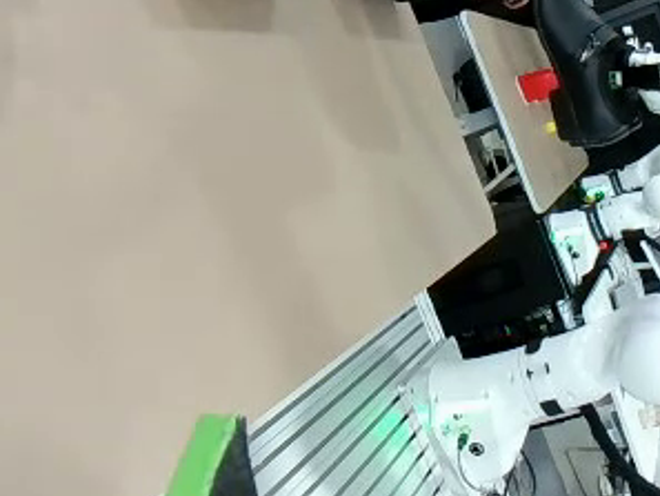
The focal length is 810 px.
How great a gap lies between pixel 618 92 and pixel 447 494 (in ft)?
2.00

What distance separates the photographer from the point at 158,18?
0.66m

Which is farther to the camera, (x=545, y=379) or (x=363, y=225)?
(x=545, y=379)

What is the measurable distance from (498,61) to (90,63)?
188.5 centimetres

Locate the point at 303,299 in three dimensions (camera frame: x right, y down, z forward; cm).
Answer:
(-2.5, 4.6, 72.7)

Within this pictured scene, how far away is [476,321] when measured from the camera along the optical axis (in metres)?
2.31

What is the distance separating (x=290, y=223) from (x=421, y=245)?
0.30 metres

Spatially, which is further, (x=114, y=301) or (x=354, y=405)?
(x=354, y=405)

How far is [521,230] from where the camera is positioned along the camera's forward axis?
7.085 ft

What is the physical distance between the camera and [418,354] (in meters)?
1.20

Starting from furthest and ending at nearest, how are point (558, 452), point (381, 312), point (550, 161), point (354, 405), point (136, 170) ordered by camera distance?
point (558, 452)
point (550, 161)
point (354, 405)
point (381, 312)
point (136, 170)

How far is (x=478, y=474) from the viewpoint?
3.745ft

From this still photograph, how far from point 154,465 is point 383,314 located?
39.4 centimetres

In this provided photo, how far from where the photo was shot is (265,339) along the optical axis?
25.87 inches

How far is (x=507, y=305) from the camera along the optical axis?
2.24 meters

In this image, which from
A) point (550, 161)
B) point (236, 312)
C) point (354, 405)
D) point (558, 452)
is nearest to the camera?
point (236, 312)

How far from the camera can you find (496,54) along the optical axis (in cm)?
227.3

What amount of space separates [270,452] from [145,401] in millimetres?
341

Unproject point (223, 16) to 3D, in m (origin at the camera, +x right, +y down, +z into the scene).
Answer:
(-0.109, -0.222, 0.761)

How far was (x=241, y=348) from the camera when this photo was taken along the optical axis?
62.5 cm

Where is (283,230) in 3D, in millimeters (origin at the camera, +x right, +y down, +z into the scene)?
(-43, -16, 737)

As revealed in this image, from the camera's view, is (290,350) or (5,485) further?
(290,350)

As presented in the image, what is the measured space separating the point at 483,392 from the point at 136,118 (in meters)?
0.70
